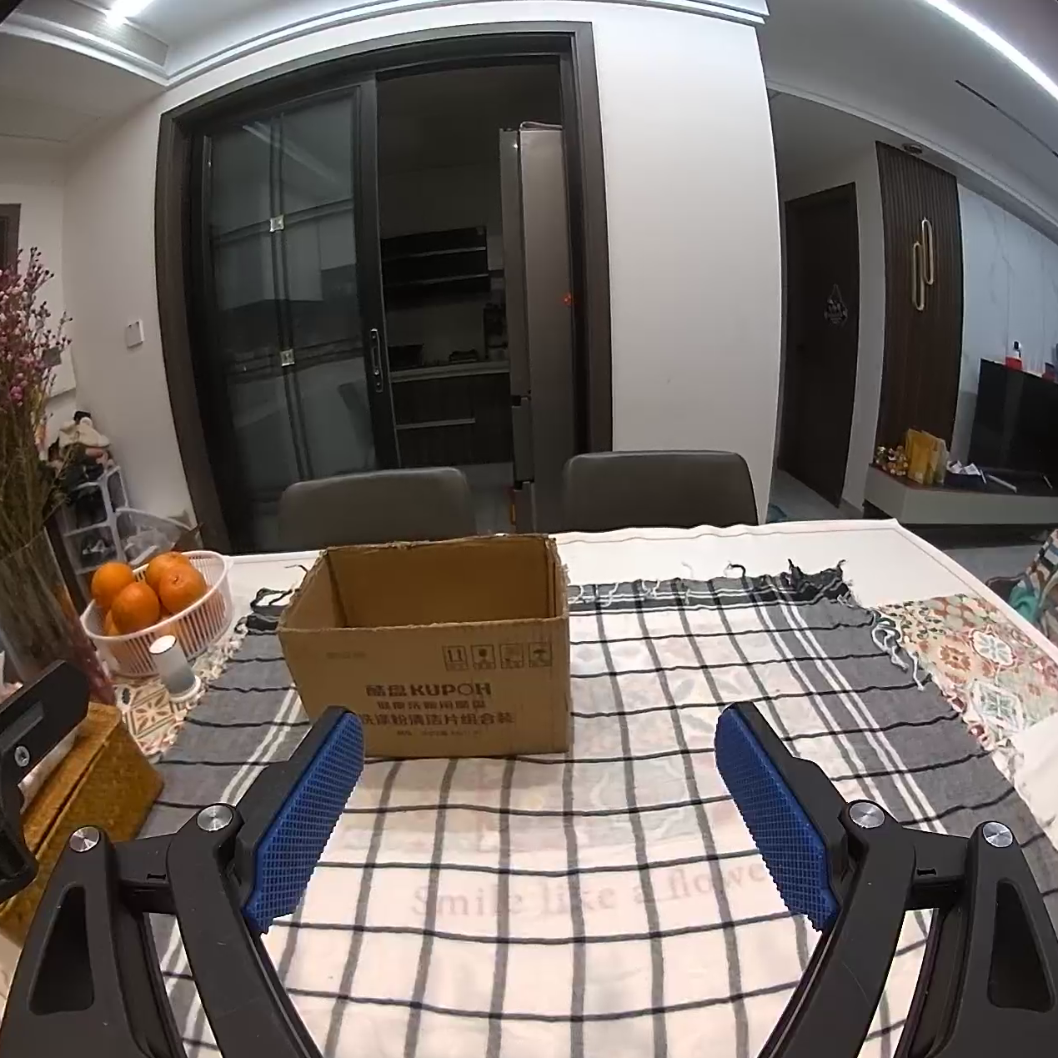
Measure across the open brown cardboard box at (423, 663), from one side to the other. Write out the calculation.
Real span ≈ 20.7 cm
Edges: (420, 541), (427, 758)
Span in pixels = √((427 − 420)² + (758 − 541)²) = 217 px
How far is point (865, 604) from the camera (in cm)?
61.4
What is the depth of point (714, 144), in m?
1.14
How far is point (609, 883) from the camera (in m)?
0.32
